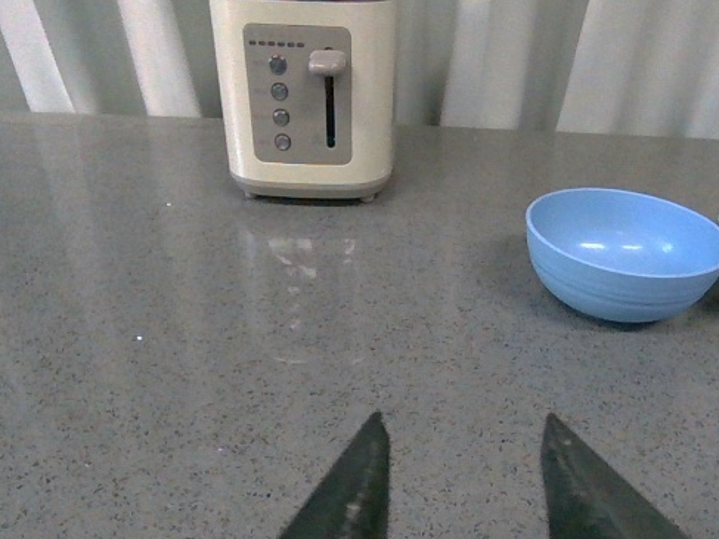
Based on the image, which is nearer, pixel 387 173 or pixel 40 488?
pixel 40 488

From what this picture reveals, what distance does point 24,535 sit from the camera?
9.84 inches

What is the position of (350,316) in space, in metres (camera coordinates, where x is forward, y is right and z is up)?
(0.394, -0.005, -0.032)

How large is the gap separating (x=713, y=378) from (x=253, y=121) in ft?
1.297

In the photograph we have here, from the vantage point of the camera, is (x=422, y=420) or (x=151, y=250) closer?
(x=422, y=420)

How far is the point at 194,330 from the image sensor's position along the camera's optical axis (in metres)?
0.382

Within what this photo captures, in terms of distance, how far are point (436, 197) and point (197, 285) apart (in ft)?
0.840

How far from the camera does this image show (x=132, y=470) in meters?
0.280

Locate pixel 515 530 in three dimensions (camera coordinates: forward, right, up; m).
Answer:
(0.245, 0.068, -0.114)

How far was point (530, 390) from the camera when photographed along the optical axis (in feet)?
1.070

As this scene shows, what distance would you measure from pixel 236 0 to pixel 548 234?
0.293m

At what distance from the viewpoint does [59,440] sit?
297 millimetres

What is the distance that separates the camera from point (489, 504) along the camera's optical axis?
0.258 m

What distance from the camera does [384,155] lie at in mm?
537

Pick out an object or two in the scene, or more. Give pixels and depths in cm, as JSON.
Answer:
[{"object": "blue bowl", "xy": [628, 253], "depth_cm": 43.6}]

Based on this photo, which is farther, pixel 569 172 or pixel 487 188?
pixel 569 172

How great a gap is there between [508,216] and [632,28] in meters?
0.369

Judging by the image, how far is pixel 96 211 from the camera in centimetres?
54.2
